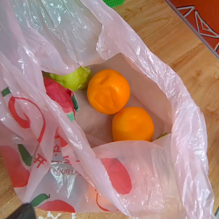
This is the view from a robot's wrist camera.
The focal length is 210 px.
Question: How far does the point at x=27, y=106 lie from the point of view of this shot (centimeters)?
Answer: 20.7

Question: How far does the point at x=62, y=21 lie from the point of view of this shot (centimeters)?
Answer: 27.8

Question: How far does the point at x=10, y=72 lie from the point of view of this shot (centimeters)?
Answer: 19.7

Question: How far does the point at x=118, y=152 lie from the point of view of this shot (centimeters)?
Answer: 30.6

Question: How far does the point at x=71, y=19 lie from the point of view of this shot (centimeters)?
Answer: 27.8

